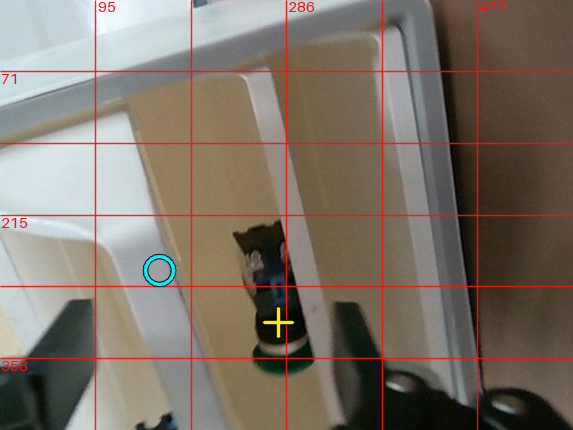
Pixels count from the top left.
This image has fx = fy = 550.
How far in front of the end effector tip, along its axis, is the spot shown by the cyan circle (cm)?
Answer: 1.5 cm
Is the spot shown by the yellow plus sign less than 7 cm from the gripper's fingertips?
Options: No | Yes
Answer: No
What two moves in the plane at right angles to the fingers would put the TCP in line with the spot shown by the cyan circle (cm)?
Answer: left: 1.8 cm, then up: 1.7 cm
